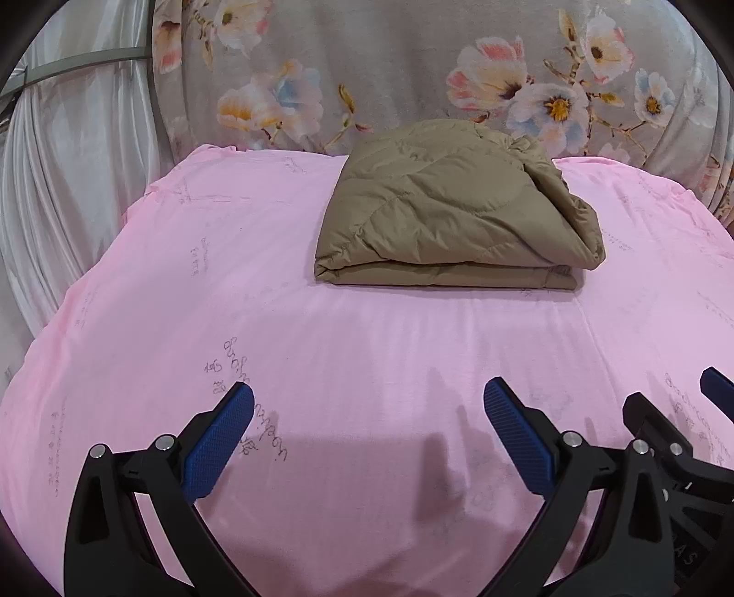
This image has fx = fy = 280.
How far is the folded tan quilted jacket seen at (453, 205) from me, looking through this camera? (in m)
Answer:
0.198 m
Work out whether the grey floral cloth seen at (413, 59) or the pink sheet seen at (368, 349) is the more distant one.
Answer:
the grey floral cloth
Relative to the camera, is the surface at (473, 145) farther off than the surface at (201, 196)?
Answer:
no
Tell me the distance from the viewpoint to the surface at (207, 246). (in m)
Answer:
0.328 m
How far away does the surface at (211, 442) sit from the point where this was shot? (in m)
Answer:
0.071 m
How distant is the surface at (221, 359) from the folded tan quilted jacket seen at (453, 205)? (in m)
Answer:
0.209 m
Judging from the image, how far is the pink sheet seen at (368, 349) from the grey floral cloth seen at (413, 59)? (in m)
Answer:
0.550 m
